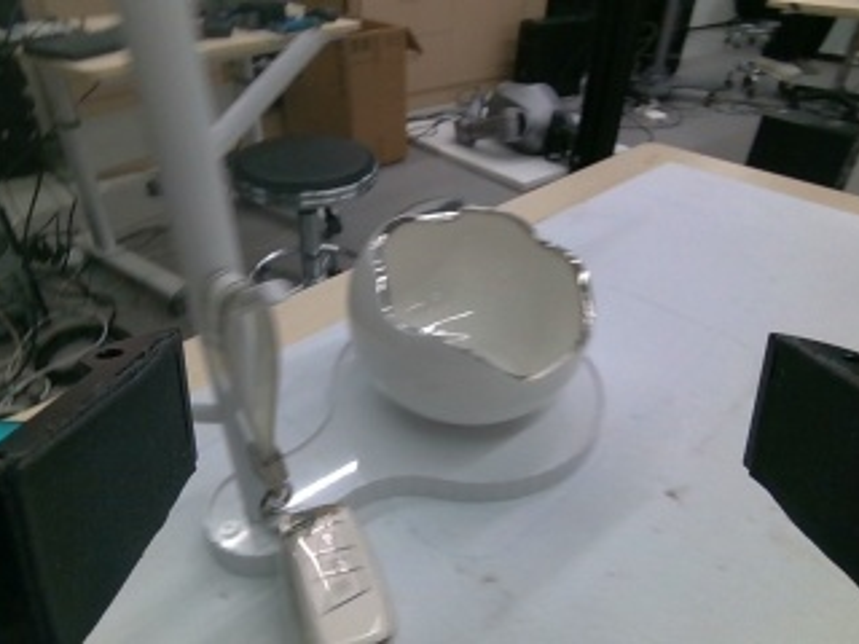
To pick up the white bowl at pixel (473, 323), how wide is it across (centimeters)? 13.2 cm
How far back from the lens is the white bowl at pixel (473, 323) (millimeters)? 366 mm
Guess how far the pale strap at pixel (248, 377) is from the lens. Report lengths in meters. 0.226 m
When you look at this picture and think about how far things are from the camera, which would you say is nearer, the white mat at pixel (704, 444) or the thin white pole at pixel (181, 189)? the thin white pole
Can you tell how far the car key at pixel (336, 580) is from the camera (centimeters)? 23.3 cm
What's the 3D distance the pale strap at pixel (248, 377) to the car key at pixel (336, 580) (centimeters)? 8.9 cm
